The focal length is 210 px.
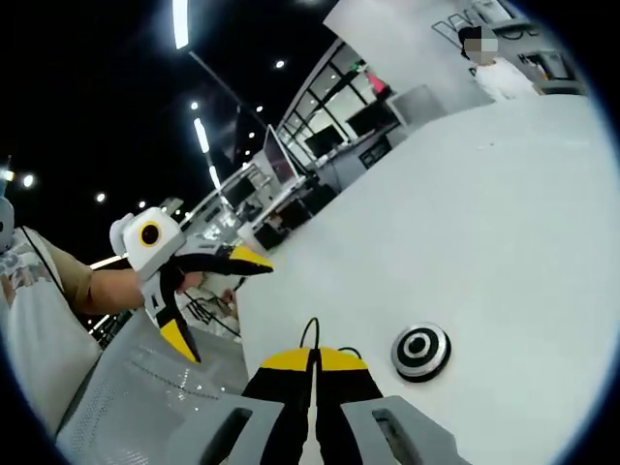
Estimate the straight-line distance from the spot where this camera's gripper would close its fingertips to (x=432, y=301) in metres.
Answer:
0.109

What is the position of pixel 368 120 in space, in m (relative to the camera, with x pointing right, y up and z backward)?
(0.827, 1.847, -2.540)

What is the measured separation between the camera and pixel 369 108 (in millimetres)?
2369

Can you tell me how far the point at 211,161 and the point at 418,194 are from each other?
418.4cm

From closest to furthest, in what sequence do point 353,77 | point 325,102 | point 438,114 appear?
point 438,114
point 353,77
point 325,102

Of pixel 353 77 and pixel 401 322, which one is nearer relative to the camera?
pixel 401 322

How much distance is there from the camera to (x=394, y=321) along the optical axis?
0.557 ft

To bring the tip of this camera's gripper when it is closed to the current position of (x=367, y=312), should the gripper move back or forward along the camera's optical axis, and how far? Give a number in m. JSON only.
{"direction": "forward", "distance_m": 0.076}

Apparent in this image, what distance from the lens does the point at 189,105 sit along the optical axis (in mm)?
1825

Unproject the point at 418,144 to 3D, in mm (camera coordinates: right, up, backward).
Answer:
(370, 354, -587)

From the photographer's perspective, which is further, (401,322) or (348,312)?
(348,312)

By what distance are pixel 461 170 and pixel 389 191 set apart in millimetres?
173

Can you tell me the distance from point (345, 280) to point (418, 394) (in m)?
0.185

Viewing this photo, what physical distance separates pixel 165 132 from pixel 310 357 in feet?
10.495

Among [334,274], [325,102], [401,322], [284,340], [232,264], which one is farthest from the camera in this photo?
[325,102]

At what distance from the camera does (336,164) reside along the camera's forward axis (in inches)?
81.60

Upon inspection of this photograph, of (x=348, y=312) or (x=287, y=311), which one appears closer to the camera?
(x=348, y=312)

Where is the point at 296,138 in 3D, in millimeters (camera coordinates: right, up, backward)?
(-364, 2497, -4285)

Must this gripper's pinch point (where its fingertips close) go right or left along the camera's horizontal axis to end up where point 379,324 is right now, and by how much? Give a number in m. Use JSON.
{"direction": "right", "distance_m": 0.060}

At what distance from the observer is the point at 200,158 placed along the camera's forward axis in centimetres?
316.8

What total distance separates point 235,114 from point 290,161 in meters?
0.261

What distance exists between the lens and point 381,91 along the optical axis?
1.682 meters

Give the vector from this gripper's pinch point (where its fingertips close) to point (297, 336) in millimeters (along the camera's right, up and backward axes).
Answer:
(-22, -53, -114)

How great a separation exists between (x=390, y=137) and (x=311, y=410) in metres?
2.250

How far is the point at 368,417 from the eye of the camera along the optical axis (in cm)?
4.4

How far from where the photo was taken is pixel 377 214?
37.2cm

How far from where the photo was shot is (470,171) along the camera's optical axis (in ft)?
0.854
